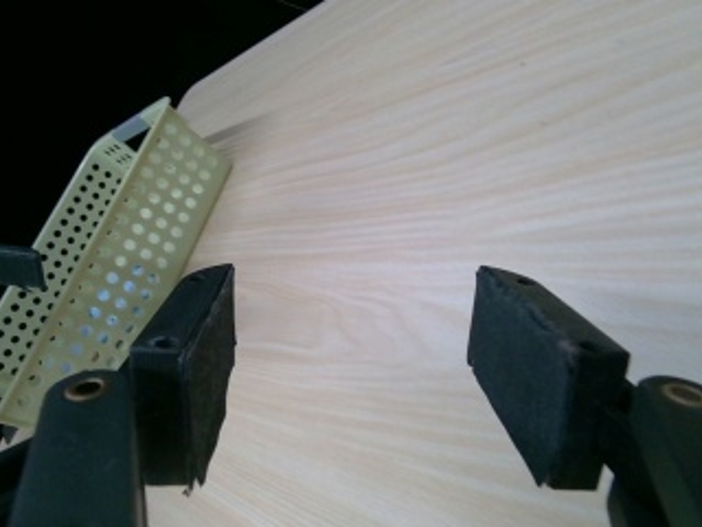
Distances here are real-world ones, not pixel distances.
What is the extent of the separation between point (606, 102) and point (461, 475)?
16.7 cm

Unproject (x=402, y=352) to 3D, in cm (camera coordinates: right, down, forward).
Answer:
(2.3, 4.0, 22.0)

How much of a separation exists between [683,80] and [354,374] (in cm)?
18.2

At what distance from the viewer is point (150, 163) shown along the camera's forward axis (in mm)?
384

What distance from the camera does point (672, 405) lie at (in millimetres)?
65

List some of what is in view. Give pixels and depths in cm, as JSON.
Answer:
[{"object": "basket", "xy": [115, 253], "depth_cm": 36.2}]

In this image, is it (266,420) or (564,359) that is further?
(266,420)

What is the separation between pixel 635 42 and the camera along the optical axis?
0.726ft

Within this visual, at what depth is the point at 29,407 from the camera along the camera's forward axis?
0.314 meters

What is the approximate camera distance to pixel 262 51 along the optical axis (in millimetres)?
558

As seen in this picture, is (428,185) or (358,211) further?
(358,211)

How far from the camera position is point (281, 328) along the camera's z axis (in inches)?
11.20

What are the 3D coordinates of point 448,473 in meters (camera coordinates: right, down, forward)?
(0.036, 0.078, 0.181)

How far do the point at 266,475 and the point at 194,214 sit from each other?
0.254 m

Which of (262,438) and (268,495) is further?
(262,438)

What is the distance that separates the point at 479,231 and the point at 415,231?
0.036 meters

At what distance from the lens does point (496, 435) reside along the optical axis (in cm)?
17.7

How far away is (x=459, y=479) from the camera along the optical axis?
17.7 centimetres
